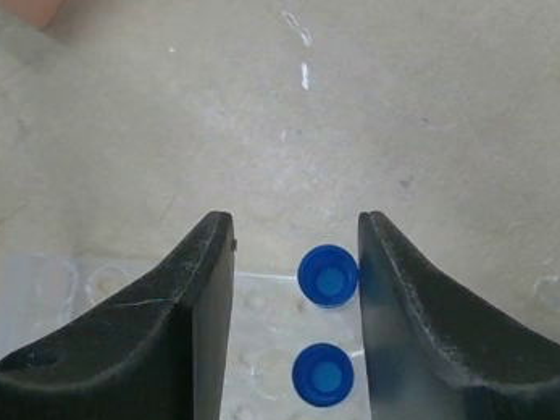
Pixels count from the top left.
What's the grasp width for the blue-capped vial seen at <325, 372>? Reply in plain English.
It measures about 13 millimeters.
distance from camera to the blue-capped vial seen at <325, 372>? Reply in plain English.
The blue-capped vial seen at <325, 372> sits about 147 millimeters away.
